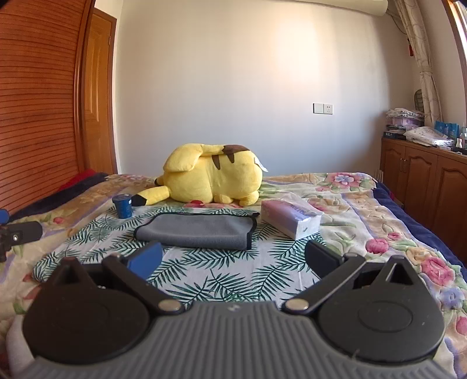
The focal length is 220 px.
Which way does the gray towel located at (229, 232) need to move relative to the camera to reach the big yellow plush toy, farther or closer? -> Farther
Which is it in the photo: is the blue cup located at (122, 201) to the left or to the right of the pink tissue pack? -> Left
Up or down: where is the big yellow plush toy in the image relative to the gray towel located at (229, 232)? -> Up
